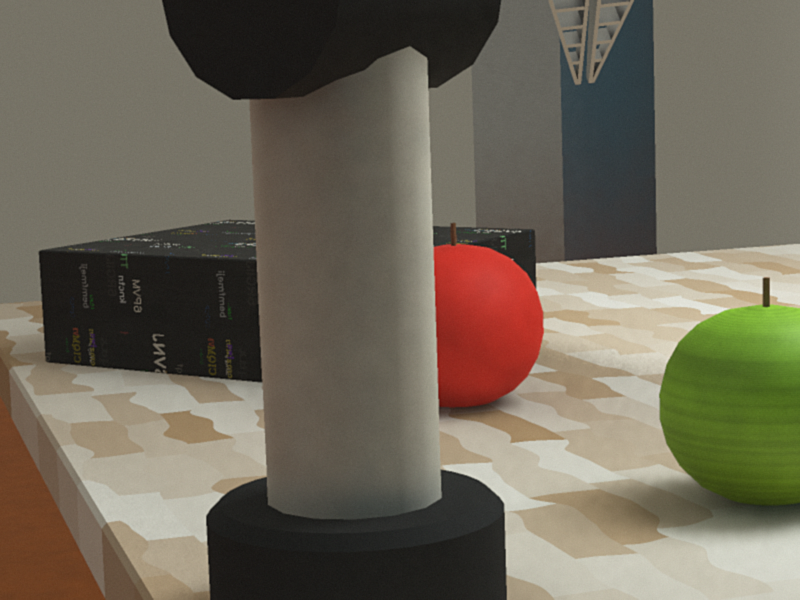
As far as I can tell, the point at (514, 545) is 58 cm from the camera.
Measured from the camera, the point at (262, 189) is 49 cm away.
Of the two, the point at (58, 538) and the point at (776, 429), the one nearest the camera is the point at (776, 429).
